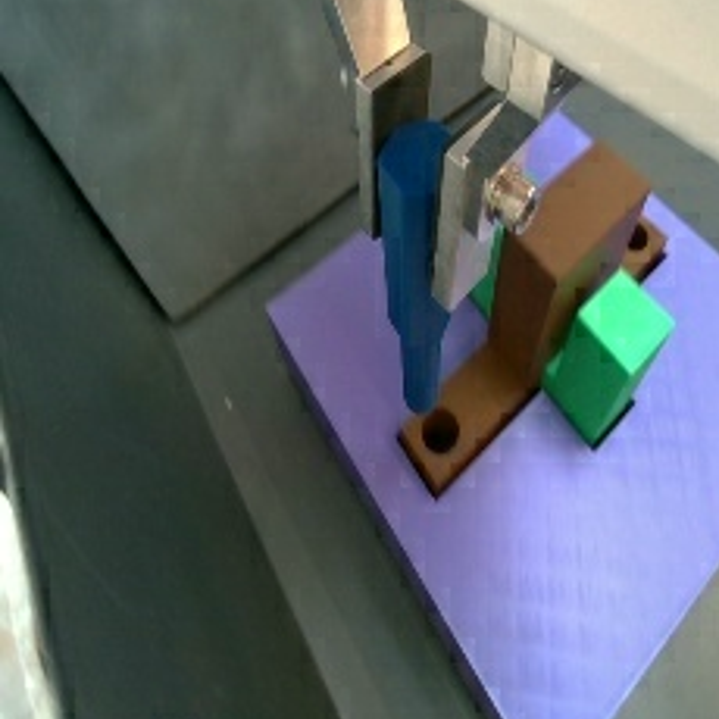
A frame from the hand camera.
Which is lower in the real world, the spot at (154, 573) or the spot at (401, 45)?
The spot at (154, 573)
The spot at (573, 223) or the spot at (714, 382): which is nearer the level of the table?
The spot at (714, 382)
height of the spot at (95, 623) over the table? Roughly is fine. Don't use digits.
Thirteen centimetres
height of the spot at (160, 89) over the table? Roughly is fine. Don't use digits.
Nine centimetres
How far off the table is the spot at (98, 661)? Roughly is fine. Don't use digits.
Thirteen centimetres
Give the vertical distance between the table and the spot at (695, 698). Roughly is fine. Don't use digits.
Zero centimetres
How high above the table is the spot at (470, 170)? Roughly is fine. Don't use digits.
Twenty-one centimetres
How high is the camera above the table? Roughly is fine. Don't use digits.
Twenty-nine centimetres
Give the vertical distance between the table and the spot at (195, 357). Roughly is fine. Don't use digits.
Zero centimetres
